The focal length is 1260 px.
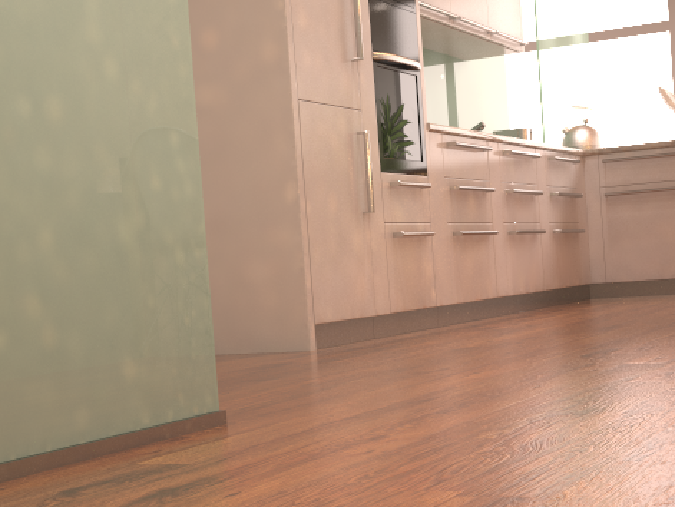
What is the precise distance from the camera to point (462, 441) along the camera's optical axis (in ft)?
6.42

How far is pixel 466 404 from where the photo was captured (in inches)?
97.1

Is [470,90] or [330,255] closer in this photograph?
[330,255]

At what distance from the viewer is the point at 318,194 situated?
4643mm

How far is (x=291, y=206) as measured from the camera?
178 inches

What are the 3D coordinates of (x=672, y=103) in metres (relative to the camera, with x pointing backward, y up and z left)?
(-4.42, 0.52, -1.17)

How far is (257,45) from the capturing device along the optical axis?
458cm

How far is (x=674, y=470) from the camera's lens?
156 centimetres

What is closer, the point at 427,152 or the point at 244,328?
the point at 244,328

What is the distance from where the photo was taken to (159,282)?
230cm

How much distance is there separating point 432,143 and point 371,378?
255 centimetres

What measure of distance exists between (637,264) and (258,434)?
18.3 ft

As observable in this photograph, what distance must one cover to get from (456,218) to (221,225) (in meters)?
1.48

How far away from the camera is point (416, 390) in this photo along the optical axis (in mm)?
2822

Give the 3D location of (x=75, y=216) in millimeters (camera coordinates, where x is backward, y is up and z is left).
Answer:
(-2103, 59, 431)

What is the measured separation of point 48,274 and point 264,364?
2014 mm

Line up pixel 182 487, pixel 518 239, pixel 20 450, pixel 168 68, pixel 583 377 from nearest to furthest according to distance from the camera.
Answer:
pixel 182 487 < pixel 20 450 < pixel 168 68 < pixel 583 377 < pixel 518 239

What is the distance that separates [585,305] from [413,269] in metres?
1.70

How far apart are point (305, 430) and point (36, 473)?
502 mm

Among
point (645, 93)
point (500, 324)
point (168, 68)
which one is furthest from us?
point (645, 93)

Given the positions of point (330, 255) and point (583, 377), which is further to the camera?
point (330, 255)

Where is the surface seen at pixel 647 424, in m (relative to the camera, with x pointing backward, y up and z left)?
(-1.99, -0.27, -0.49)

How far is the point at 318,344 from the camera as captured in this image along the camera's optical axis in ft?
15.1
